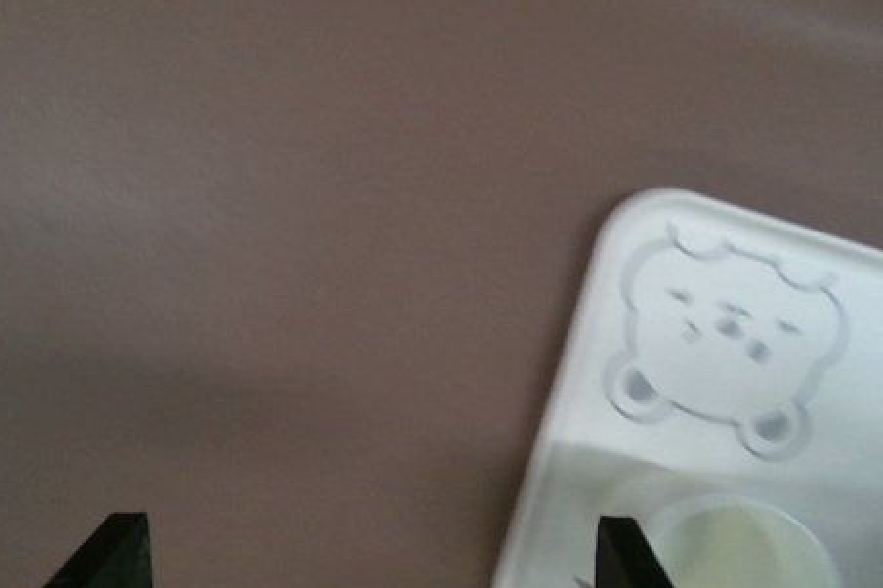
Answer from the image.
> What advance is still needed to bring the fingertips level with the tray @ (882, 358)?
About 0.179 metres, forward only.
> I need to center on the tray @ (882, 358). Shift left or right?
Right, that's it.
